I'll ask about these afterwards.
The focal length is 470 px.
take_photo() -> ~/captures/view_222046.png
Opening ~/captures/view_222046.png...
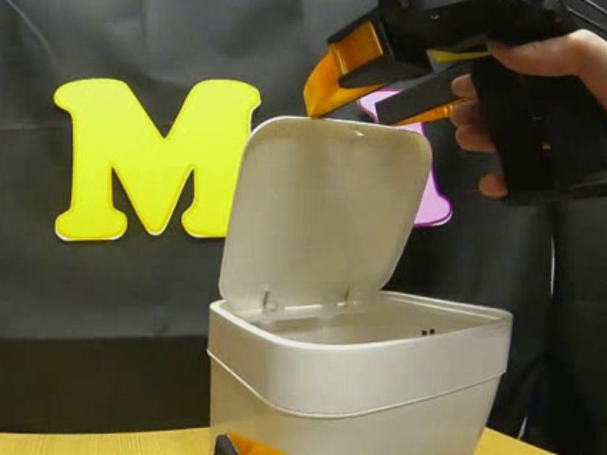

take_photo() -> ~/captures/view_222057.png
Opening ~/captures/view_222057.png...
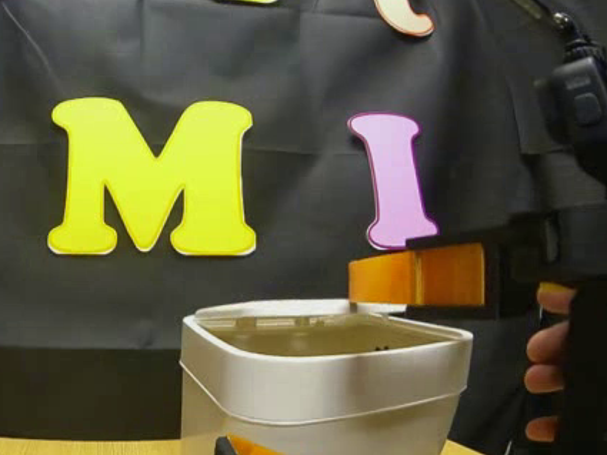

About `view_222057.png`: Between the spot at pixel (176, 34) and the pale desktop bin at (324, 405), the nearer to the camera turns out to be the pale desktop bin at (324, 405).
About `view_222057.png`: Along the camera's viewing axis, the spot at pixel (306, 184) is 29.8 in out.
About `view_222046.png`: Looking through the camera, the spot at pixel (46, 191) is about 21.6 in away.
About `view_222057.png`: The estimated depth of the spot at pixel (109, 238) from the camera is 23.8 in.
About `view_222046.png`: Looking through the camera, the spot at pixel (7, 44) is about 21.6 in away.
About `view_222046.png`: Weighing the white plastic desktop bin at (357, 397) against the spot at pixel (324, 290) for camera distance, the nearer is the white plastic desktop bin at (357, 397).
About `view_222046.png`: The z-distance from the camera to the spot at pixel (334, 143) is 13.2 in.
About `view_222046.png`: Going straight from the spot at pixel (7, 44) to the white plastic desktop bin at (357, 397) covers 28.0 in.
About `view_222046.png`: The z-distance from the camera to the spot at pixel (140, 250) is 23.6 in.
